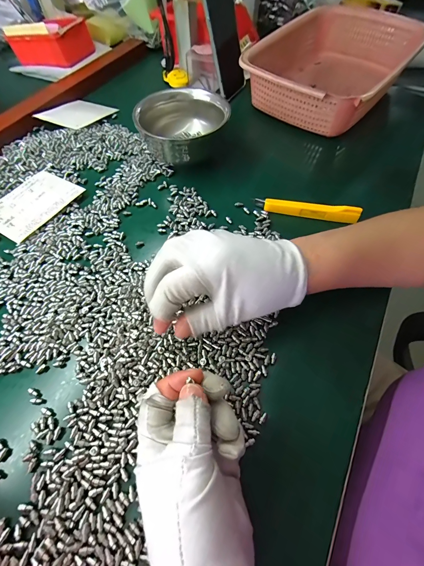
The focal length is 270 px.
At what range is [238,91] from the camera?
20.23 inches

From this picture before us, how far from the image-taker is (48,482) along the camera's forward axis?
199 millimetres

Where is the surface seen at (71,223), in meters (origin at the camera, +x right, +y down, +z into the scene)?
(-0.178, -0.076, 0.336)

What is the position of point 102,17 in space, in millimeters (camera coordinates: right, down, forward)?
(-225, -546, 546)

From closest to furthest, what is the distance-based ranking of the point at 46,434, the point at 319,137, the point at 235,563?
the point at 235,563 < the point at 46,434 < the point at 319,137

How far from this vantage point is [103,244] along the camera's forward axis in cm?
31.9

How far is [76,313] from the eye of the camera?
27.1 centimetres

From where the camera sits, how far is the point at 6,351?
253mm

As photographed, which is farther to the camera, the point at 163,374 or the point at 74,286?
the point at 74,286

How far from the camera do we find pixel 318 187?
1.372 feet

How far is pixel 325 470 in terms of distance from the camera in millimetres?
210

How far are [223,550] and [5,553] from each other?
0.161m

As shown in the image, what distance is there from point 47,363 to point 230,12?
21.96 inches

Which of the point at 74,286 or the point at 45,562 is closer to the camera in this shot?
the point at 45,562

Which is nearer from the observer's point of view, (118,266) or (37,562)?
(37,562)

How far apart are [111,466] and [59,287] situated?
183 mm

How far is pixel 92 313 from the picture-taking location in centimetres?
27.1

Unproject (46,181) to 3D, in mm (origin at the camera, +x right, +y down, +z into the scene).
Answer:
(-233, -143, 374)

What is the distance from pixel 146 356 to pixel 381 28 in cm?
68.5

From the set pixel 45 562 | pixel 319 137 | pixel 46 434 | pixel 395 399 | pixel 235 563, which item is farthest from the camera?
pixel 319 137

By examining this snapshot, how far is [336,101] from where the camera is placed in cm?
36.4

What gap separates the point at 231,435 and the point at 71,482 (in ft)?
0.439

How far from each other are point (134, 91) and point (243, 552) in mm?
844
